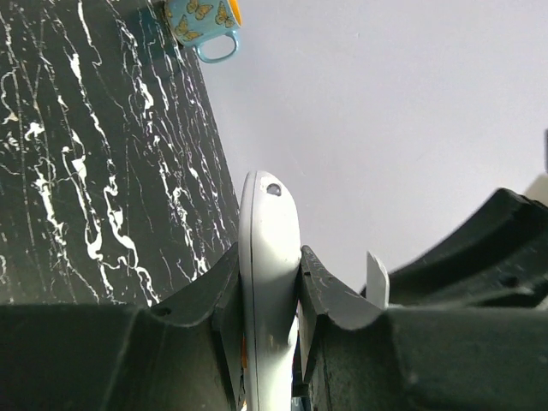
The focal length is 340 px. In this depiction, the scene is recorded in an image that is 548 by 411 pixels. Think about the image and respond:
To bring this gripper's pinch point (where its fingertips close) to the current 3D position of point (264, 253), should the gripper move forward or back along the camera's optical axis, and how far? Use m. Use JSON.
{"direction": "back", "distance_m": 0.045}

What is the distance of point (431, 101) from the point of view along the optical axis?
69.3 centimetres

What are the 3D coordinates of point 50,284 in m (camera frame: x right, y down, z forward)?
(-0.170, 0.057, 0.250)

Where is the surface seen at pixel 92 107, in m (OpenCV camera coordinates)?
(-0.188, -0.104, 0.340)

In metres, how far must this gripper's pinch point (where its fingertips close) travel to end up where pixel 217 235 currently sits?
0.443

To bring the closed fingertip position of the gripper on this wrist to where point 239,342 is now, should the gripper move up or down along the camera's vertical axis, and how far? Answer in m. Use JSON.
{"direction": "down", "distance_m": 0.026}

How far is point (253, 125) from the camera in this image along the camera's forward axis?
2.493 feet

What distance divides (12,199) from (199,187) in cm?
32.8

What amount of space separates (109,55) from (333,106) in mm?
468

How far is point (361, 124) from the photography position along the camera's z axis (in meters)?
0.724

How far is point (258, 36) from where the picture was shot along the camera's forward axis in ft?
2.386

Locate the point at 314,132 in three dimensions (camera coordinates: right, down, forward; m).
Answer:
(0.088, -0.170, 0.742)

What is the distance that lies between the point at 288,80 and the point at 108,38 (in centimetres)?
41.4

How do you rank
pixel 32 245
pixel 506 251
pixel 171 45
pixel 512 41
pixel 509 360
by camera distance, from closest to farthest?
1. pixel 509 360
2. pixel 506 251
3. pixel 32 245
4. pixel 171 45
5. pixel 512 41

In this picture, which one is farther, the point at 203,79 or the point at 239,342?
the point at 203,79

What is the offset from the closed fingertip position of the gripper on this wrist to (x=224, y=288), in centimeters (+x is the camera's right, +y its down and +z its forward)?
(-1.2, 0.3, -5.5)

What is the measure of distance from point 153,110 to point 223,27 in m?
0.229

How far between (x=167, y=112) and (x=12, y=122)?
0.266 m

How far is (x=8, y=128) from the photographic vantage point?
245mm

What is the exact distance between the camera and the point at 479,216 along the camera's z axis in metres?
0.227

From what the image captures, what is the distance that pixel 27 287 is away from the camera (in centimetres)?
23.2

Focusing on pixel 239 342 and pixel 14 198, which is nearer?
pixel 239 342

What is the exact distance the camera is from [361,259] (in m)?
0.775

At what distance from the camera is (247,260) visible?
0.106m

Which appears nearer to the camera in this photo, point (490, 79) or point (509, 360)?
point (509, 360)

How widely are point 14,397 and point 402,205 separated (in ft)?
2.542

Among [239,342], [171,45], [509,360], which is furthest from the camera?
[171,45]
